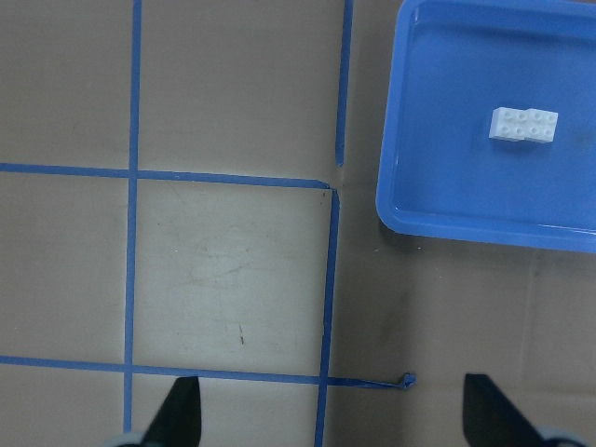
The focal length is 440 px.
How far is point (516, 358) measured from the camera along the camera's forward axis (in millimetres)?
517

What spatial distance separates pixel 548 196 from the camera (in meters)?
0.500

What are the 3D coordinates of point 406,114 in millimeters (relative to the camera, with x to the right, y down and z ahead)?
(113, -121, 488)

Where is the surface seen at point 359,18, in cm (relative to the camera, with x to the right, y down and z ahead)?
(5.9, -22.1, 47.1)

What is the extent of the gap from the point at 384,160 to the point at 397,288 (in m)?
0.153

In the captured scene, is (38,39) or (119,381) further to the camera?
(119,381)

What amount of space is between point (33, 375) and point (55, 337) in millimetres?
55

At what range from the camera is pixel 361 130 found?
49.0cm

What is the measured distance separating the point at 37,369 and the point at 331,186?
16.33 inches

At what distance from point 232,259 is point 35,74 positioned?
0.300m

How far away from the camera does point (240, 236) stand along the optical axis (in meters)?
0.505

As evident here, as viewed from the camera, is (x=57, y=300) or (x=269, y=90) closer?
(x=269, y=90)

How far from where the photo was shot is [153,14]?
0.472 meters

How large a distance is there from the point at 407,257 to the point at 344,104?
7.43 inches

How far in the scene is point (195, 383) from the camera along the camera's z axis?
0.133 metres

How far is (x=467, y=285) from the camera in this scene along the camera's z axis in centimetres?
50.9

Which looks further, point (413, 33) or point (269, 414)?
point (269, 414)

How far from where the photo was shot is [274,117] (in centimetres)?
48.9

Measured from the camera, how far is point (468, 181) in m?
0.499

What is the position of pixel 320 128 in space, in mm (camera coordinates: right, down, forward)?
(17, -106, 490)

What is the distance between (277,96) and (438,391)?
394 millimetres
